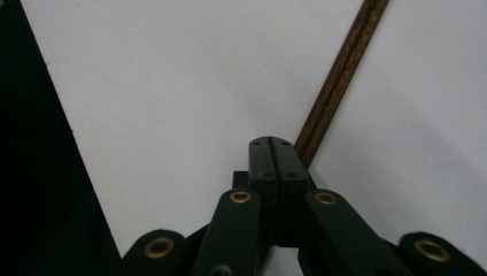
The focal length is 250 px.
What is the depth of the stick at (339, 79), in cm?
13.1
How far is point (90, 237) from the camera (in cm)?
11.8
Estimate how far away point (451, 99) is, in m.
0.120
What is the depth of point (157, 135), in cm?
12.5
